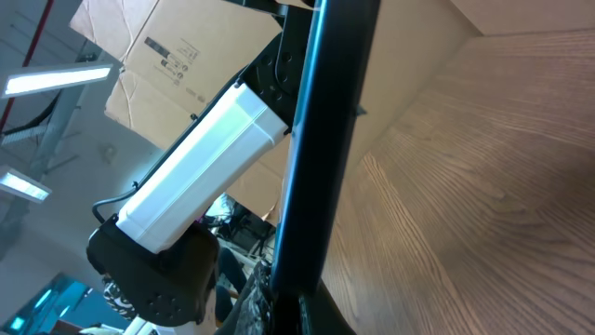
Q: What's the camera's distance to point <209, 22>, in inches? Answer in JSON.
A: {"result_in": 31}
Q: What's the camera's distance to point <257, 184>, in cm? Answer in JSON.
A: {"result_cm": 93}
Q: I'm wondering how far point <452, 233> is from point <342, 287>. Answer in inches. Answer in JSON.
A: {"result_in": 9}
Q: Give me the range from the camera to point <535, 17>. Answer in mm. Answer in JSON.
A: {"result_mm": 514}
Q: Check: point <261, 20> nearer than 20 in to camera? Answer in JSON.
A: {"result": false}
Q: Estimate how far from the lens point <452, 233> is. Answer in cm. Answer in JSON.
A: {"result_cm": 43}
